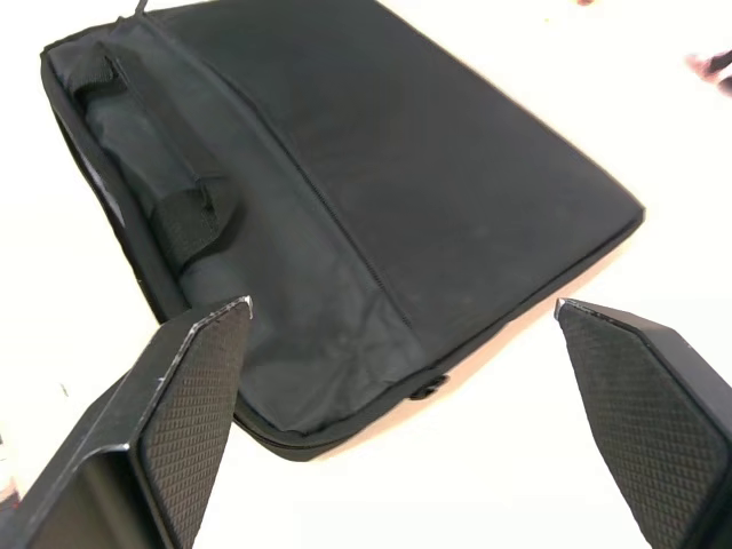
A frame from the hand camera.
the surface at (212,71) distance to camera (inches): 12.6
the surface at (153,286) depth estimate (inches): 8.7
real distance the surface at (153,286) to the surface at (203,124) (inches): 4.8
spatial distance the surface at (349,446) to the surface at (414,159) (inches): 6.6
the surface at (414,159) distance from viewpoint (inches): 10.8
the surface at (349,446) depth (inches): 8.5
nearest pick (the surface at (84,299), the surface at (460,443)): surface at (460,443)
